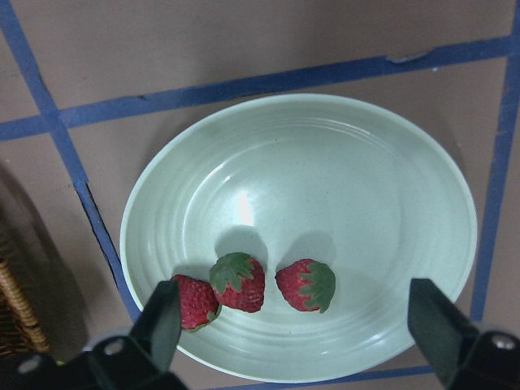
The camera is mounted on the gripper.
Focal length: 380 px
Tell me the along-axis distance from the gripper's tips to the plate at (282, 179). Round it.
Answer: ~6 cm
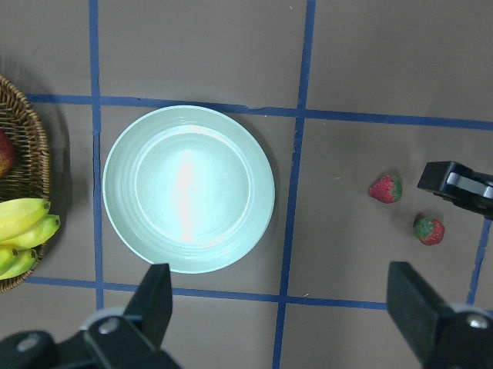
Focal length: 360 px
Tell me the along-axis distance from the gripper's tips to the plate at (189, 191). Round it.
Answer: ~27 cm
